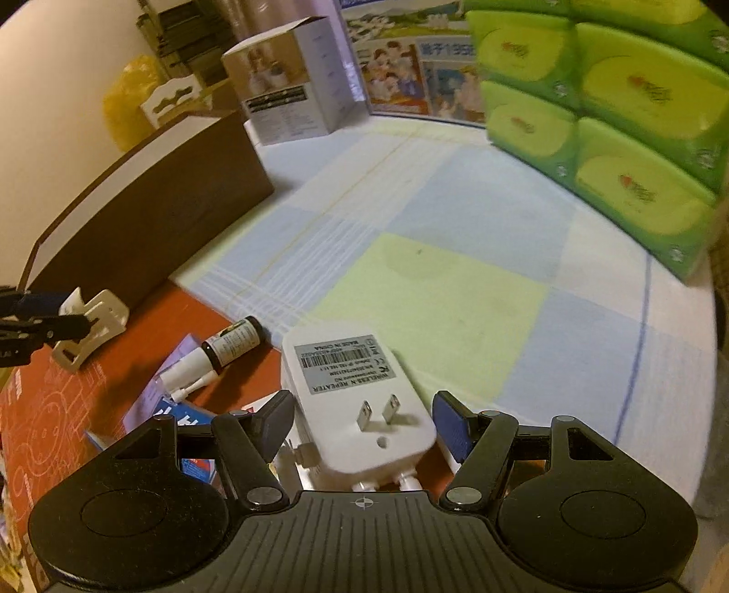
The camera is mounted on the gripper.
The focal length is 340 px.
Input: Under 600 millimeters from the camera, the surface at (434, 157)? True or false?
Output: True
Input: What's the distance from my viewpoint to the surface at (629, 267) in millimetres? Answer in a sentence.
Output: The camera depth at the surface at (629, 267) is 200 millimeters.
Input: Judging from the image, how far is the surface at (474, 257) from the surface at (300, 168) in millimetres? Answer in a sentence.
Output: The straight-line distance between the surface at (474, 257) and the surface at (300, 168) is 280 millimeters.
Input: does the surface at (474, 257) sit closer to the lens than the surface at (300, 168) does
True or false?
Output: True
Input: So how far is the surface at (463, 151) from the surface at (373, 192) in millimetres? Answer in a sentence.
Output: The surface at (373, 192) lies at a distance from the surface at (463, 151) of about 120 millimeters.
